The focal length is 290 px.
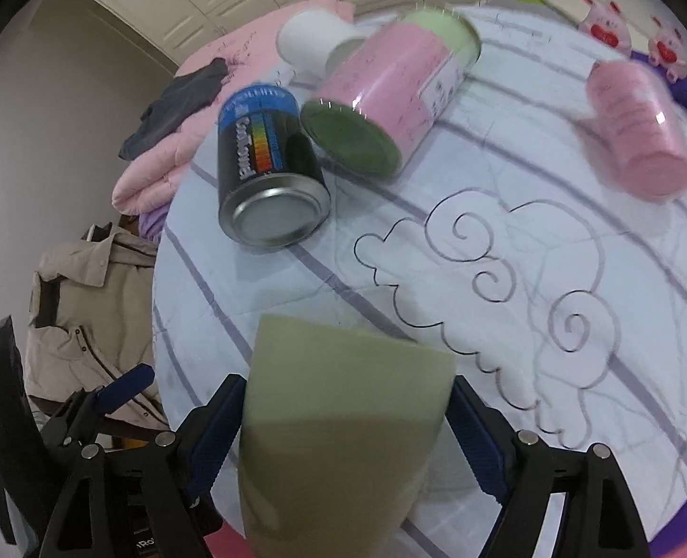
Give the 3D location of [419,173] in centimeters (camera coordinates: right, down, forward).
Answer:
(4.5, -6.4, 16.4)

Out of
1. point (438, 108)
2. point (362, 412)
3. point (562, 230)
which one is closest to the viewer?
point (362, 412)

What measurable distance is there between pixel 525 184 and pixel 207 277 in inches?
8.82

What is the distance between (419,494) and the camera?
0.356 ft

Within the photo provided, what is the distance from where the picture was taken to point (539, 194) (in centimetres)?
13.0

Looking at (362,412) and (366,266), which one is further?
(366,266)

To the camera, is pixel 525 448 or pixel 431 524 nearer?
pixel 525 448

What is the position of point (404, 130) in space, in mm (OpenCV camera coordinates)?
(30, -76, 133)

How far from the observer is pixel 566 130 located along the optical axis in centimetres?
13.0

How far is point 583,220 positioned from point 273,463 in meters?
0.184

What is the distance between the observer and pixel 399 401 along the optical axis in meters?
0.089

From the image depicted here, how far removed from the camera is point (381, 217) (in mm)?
164

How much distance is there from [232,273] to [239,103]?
122 millimetres

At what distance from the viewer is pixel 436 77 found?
13.0 cm

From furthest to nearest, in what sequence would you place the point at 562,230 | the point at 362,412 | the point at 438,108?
the point at 438,108, the point at 562,230, the point at 362,412

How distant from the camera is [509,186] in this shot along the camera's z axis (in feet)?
0.456

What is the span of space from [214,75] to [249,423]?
102.8 centimetres

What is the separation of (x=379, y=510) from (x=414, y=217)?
14.2 centimetres

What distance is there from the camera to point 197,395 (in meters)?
0.177

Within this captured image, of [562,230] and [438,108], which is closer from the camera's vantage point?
[562,230]

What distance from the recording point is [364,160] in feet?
0.523

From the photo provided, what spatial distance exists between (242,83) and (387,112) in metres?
0.783

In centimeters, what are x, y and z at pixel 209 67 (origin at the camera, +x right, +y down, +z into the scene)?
(-44.9, -73.1, 72.6)
